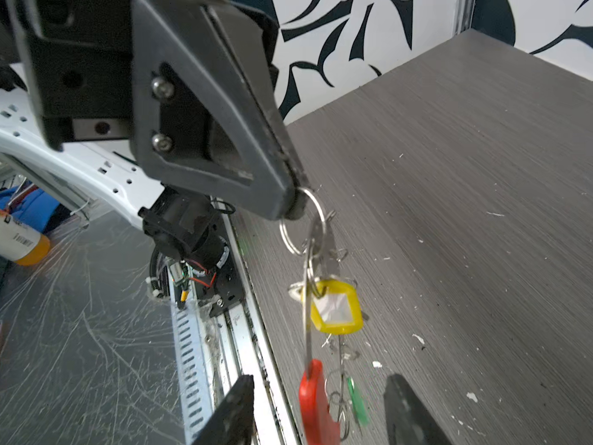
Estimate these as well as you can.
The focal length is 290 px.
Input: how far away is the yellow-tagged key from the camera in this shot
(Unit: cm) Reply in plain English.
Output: The camera is 10.8 centimetres from the yellow-tagged key.
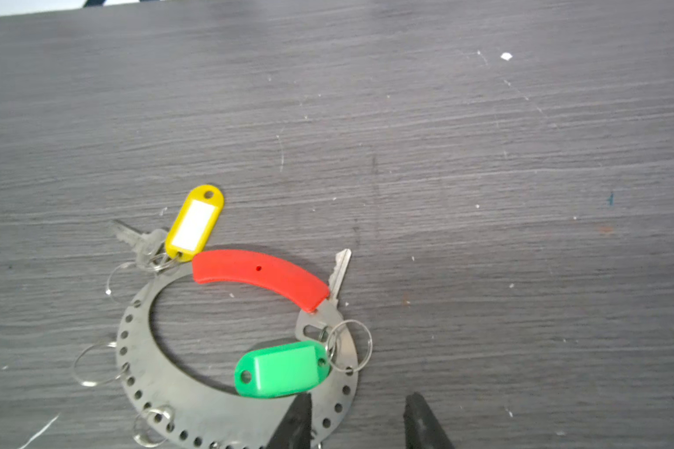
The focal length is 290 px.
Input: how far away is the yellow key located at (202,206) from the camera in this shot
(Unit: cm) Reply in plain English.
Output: The camera is 18.5 centimetres from the yellow key located at (202,206).
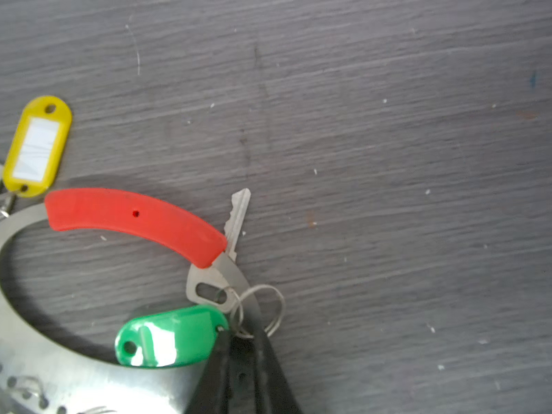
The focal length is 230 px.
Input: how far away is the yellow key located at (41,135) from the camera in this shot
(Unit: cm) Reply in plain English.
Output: The camera is 11.2 centimetres from the yellow key located at (41,135).
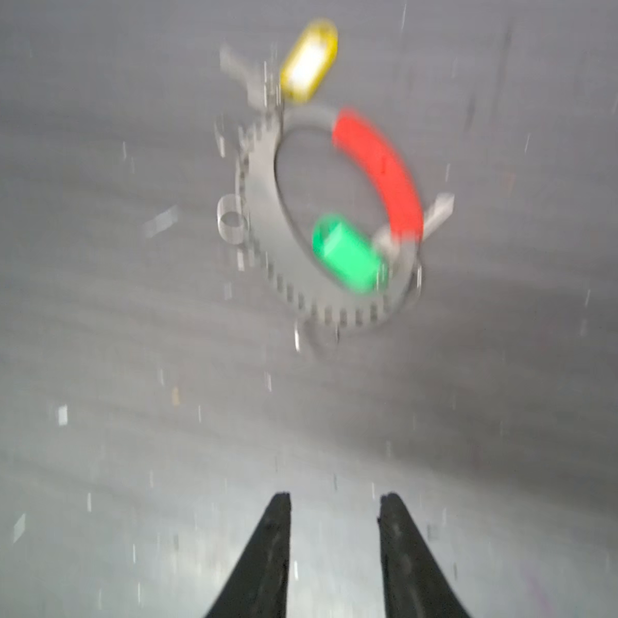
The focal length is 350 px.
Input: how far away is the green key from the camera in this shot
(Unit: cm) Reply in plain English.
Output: The camera is 18.6 centimetres from the green key.
